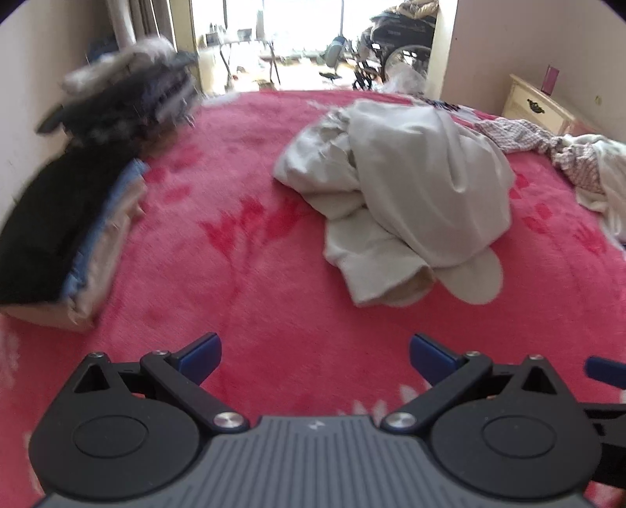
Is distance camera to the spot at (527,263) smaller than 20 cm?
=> no
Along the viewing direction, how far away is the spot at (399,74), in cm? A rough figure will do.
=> 152 cm
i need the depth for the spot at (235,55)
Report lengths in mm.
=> 2041 mm
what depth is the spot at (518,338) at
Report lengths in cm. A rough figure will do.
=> 25 cm
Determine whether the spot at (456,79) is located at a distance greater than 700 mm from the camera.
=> yes
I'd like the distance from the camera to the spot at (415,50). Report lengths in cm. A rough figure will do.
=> 145 cm
